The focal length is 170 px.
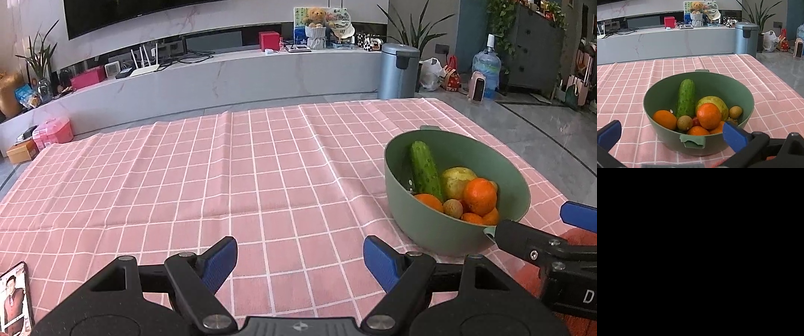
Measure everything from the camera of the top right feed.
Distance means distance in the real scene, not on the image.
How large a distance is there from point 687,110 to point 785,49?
2.204 meters

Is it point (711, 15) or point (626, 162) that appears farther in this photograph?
point (711, 15)

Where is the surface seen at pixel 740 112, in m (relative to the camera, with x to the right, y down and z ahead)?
(0.079, 0.054, 0.321)

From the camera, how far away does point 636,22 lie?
1.879 m

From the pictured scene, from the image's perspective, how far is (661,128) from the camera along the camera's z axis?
233 millimetres

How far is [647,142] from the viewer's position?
299 mm

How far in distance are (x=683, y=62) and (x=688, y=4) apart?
4.845 ft

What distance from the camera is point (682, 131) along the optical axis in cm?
28.7

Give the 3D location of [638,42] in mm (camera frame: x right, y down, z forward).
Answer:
(-659, -452, 1721)

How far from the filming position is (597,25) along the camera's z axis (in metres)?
1.715

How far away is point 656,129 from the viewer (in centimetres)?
25.2

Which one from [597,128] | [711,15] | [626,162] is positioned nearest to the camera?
[626,162]

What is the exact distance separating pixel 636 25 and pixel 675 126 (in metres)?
1.945

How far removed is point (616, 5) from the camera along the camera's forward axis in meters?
1.688

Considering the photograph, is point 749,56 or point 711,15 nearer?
point 749,56

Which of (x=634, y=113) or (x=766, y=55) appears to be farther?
(x=766, y=55)

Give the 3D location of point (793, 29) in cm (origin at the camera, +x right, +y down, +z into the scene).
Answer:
(147.1, -82.0, 224.7)

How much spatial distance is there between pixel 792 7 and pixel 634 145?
8.729 ft

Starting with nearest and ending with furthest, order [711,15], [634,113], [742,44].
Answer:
[634,113]
[742,44]
[711,15]

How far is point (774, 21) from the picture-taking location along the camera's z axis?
7.097 ft

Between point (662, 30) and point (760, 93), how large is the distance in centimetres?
156.3

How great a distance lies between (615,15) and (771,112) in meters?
2.020

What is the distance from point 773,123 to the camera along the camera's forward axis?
0.349 meters
